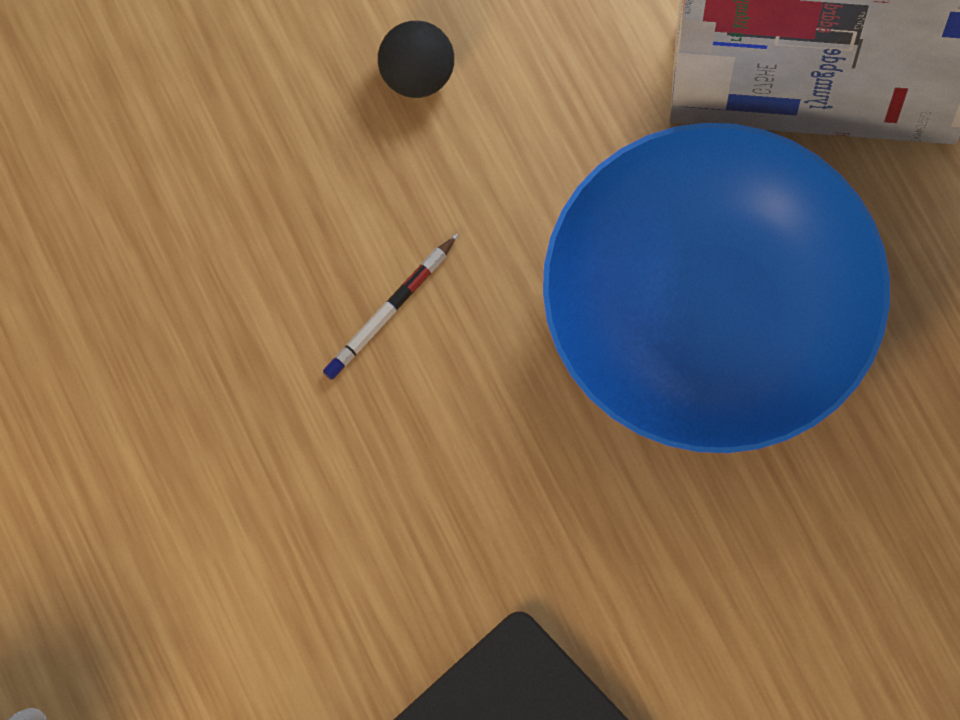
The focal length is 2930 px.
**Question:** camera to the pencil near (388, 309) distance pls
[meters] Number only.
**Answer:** 1.59

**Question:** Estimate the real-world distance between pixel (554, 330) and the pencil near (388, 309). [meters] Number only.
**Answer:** 0.10

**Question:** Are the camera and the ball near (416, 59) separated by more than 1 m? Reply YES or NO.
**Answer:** YES

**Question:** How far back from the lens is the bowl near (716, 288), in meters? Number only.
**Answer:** 1.60

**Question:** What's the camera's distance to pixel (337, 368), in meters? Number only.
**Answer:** 1.59

